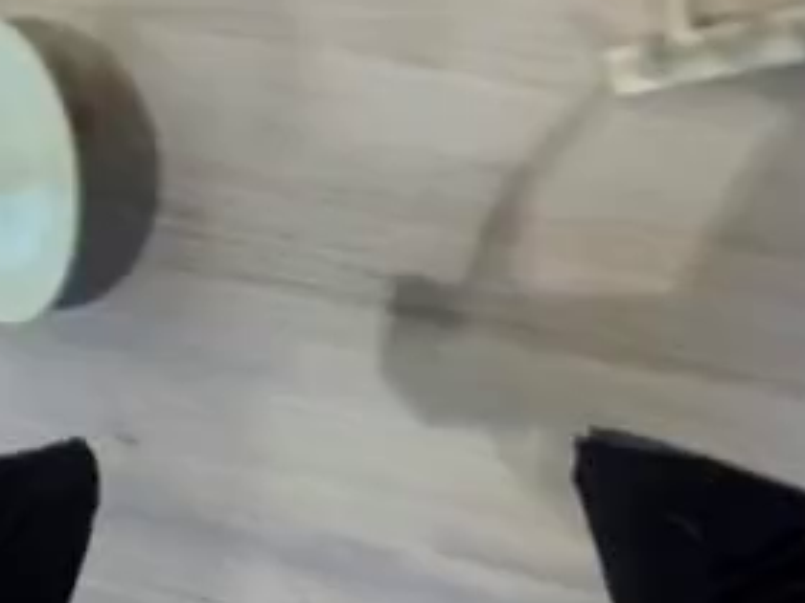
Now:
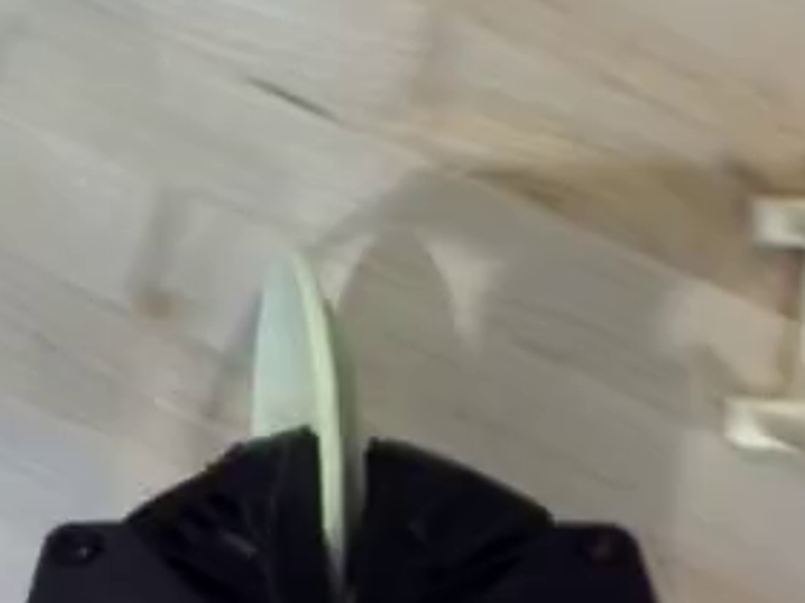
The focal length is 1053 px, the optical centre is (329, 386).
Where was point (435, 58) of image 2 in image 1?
out of view
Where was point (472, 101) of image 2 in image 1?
out of view
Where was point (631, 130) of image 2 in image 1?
out of view
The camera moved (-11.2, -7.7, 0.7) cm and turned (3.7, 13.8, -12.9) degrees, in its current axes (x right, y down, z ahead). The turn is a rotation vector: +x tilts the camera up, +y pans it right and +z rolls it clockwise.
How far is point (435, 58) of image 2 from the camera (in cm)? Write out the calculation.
In image 1: out of view, so can't triangulate
Depth ≈ 35.6 cm
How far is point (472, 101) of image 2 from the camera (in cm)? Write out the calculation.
In image 1: out of view, so can't triangulate
Depth ≈ 35.7 cm
